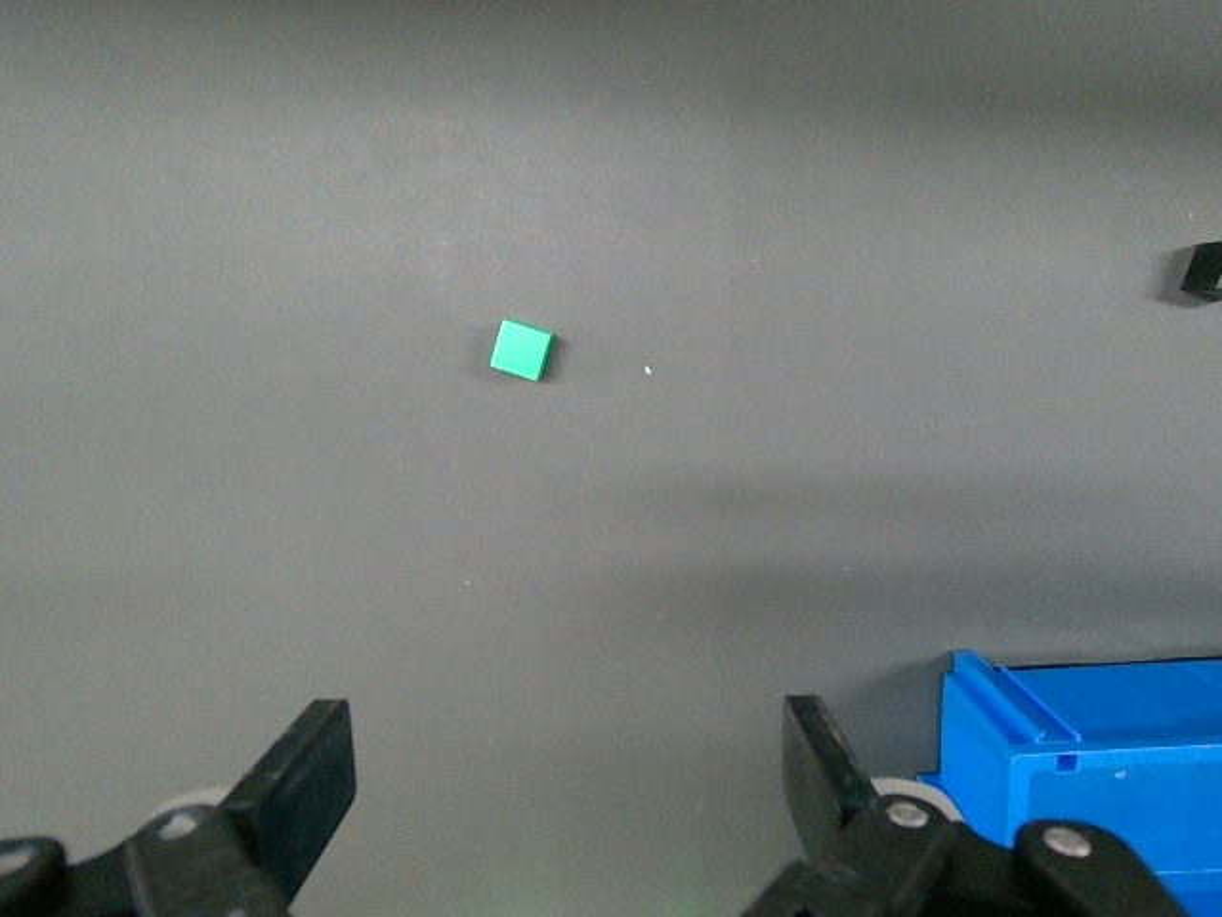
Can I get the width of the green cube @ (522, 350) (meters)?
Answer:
roughly 0.042m
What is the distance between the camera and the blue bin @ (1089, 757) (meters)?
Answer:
roughly 0.473m
